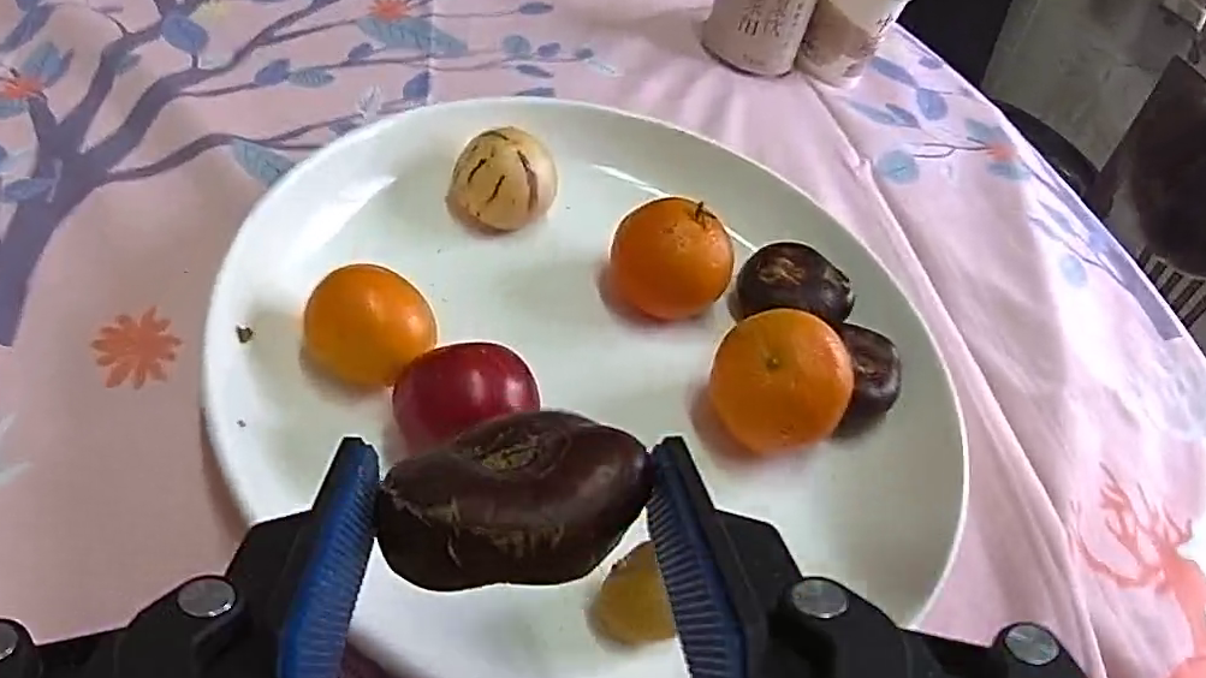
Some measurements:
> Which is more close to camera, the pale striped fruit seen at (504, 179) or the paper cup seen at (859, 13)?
The pale striped fruit
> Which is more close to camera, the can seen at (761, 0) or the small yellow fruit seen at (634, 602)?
The small yellow fruit
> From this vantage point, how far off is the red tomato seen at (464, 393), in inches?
7.7 in
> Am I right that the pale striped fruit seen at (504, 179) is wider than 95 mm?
No
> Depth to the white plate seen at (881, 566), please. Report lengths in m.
0.200 m
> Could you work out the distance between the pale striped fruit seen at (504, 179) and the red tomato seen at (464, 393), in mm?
105 mm
